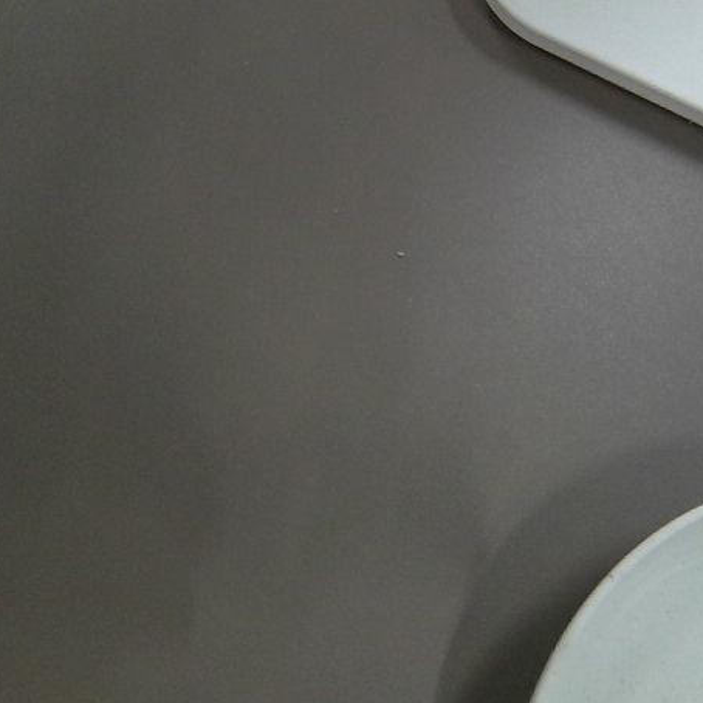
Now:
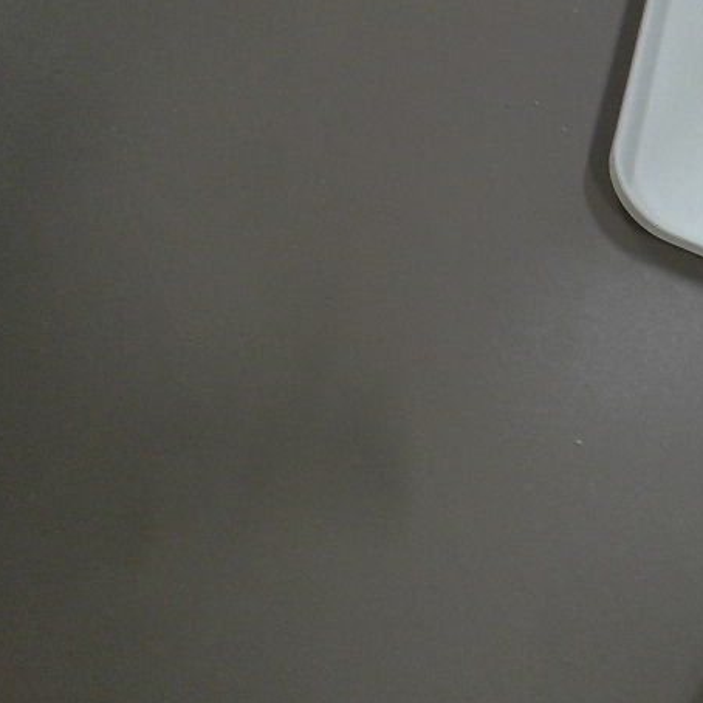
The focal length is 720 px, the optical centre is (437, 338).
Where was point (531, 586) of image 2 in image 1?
[324, 409]
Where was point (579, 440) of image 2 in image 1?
[404, 254]
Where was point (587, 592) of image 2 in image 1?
[394, 421]
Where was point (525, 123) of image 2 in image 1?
out of view
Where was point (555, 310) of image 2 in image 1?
[390, 110]
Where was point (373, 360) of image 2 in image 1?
[152, 144]
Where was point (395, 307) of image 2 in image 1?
[187, 89]
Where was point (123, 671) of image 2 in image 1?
out of view
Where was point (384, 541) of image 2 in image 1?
[140, 346]
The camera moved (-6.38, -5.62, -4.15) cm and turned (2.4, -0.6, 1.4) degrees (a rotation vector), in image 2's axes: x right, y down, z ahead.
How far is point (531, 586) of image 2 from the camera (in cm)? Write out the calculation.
Match in image 1: (324, 409)
Lens distortion: small
Corrected for the turn = (324, 409) rotated by (-2.4, 0.6, -1.4) degrees = (333, 442)
Shift in x = 333 - 531 = -198 px
Pixels from centre = 333 - 437 = -104 px
Depth = (focal length * move right - pixels from centre * move ahead) / shift = (720 * (-6.38) - (-104) * (-4.15)) / (-198) = (-4593.6 - 431.6) / (-198) = -5025.2 / (-198) = 25.4 cm
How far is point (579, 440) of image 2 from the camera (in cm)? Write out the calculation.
Match in image 1: (404, 254)
Lens distortion: small
Corrected for the turn = (404, 254) rotated by (-2.4, 0.6, -1.4) degrees = (410, 285)
Shift in x = 410 - 579 = -169 px
Pixels from centre = 410 - 437 = -27 px
Depth = (focal length * move right - pixels from centre * move ahead) / shift = (720 * (-6.38) - (-27) * (-4.15)) / (-169) = (-4593.6 - 112.05) / (-169) = -4705.65 / (-169) = 27.8 cm
